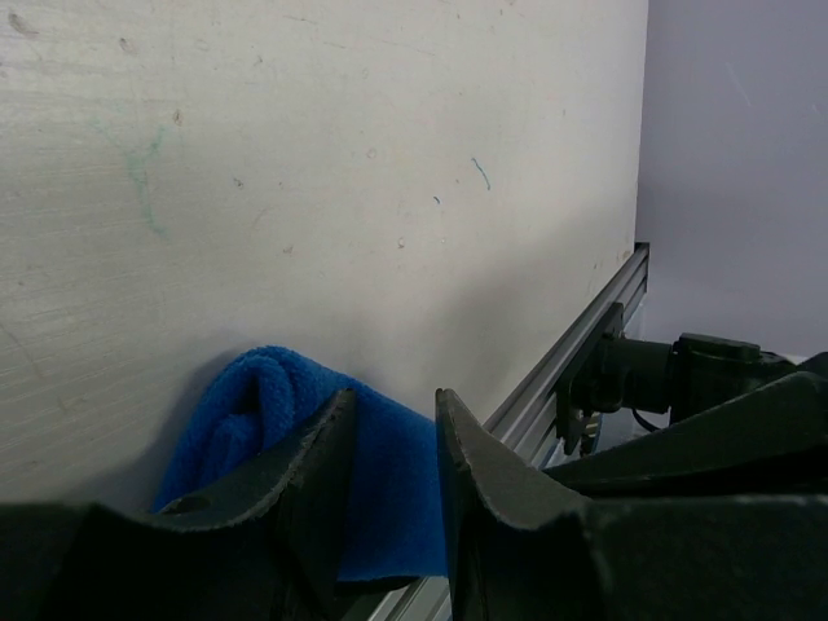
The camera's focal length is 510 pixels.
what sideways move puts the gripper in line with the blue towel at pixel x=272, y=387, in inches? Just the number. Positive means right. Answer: -1.1
